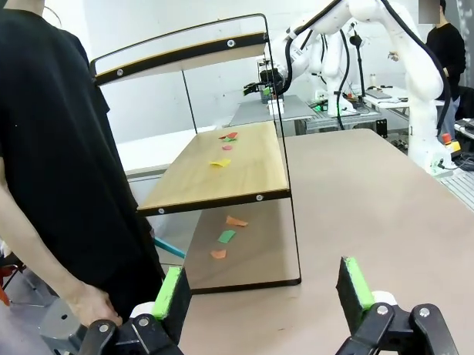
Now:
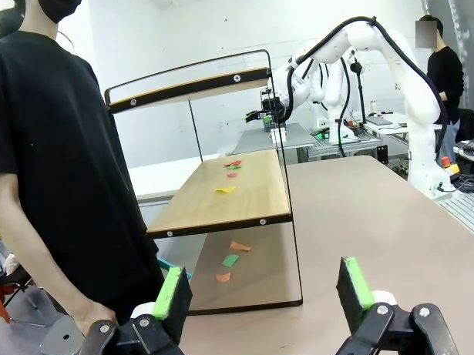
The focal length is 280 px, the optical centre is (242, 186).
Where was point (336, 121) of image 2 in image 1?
[335, 93]
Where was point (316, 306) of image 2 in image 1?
[315, 286]
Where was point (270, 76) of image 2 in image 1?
[267, 42]
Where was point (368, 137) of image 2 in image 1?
[367, 110]
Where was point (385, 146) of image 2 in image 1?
[385, 120]
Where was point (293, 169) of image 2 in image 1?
[290, 142]
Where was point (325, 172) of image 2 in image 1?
[324, 144]
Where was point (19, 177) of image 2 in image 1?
[5, 159]
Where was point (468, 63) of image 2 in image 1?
[470, 41]
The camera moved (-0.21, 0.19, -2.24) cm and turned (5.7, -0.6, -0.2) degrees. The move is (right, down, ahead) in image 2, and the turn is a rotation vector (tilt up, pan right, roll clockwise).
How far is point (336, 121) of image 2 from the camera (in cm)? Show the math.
Same point in image 1: (335, 93)
Lens distortion: too large to triangulate
Estimated depth ≈ 192.1 cm
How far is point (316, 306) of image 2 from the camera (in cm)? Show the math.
Same point in image 1: (315, 286)
Lens distortion: too large to triangulate
Estimated depth ≈ 38.6 cm
